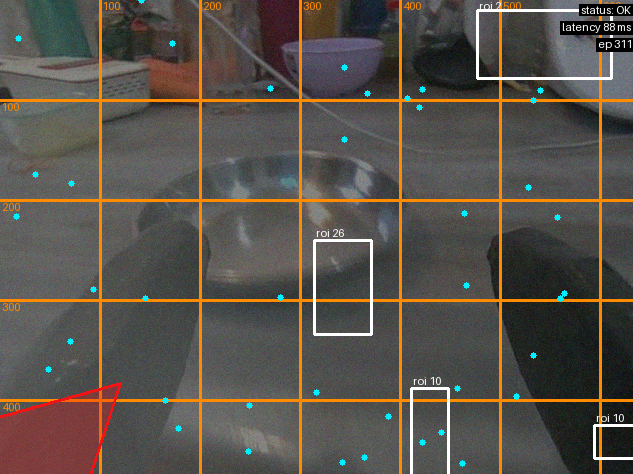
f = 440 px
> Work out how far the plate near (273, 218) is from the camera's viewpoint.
Roughly 260 mm.
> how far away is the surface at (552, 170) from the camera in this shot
Roughly 313 mm.
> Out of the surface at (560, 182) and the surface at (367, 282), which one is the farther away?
The surface at (560, 182).
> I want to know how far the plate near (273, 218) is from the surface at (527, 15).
Roughly 560 mm.
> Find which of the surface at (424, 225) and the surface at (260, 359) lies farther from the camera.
The surface at (424, 225).
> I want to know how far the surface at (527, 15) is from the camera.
Roughly 612 mm.
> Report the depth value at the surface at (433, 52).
Roughly 607 mm.
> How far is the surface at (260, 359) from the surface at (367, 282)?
Roughly 62 mm.
